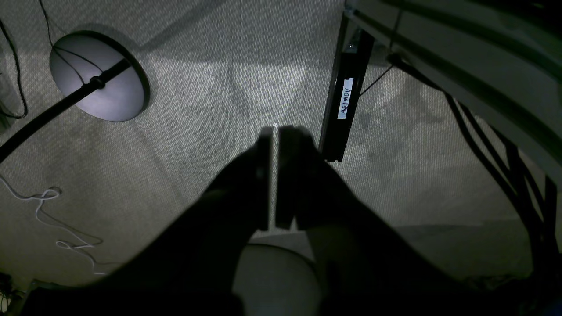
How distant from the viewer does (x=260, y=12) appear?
0.499 metres

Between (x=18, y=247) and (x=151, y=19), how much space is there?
132.0cm

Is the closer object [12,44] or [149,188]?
[12,44]

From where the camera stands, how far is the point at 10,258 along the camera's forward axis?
114.6cm

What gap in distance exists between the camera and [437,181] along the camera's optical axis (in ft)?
2.407

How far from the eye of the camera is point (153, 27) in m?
0.526

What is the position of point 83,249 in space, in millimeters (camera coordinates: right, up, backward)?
(-918, -403, -1067)

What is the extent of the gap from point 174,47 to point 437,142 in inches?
28.08

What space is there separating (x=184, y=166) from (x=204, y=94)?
0.860 ft

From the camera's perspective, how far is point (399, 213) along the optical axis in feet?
2.740

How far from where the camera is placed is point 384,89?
0.579 meters

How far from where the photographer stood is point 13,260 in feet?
3.799

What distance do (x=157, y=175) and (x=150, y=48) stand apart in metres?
0.400

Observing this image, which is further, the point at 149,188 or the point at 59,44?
the point at 149,188

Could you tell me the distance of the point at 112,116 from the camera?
0.650 m

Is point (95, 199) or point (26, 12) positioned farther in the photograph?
point (95, 199)

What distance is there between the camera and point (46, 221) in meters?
0.962

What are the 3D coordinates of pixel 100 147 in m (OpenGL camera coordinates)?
(-0.568, 0.041, -0.725)

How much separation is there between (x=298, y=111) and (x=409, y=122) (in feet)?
0.961

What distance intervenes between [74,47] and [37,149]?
42.0cm

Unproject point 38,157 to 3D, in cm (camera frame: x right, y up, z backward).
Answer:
(-80.1, 1.0, -75.9)
